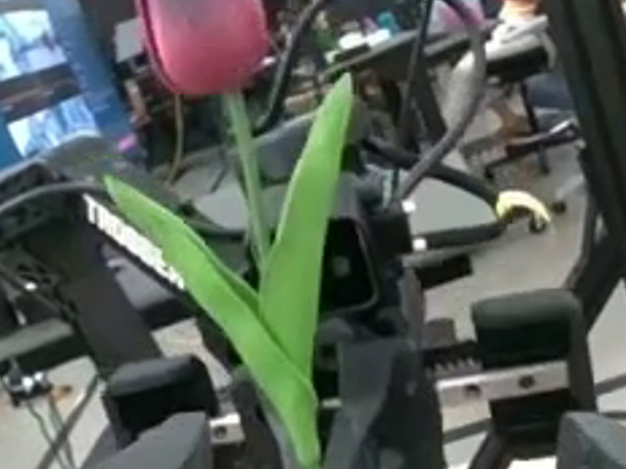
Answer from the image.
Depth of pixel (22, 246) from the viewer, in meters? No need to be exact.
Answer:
0.60 meters.
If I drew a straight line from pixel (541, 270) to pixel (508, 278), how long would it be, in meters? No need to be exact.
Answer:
Estimated: 0.13 meters.
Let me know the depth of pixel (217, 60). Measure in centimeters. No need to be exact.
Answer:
Pixel (217, 60) sits about 24 centimeters away.
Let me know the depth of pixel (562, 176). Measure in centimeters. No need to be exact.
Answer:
Roughly 399 centimeters from the viewpoint.
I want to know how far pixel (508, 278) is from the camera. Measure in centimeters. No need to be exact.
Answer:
The depth is 335 centimeters.
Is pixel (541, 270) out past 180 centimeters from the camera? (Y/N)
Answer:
Y.
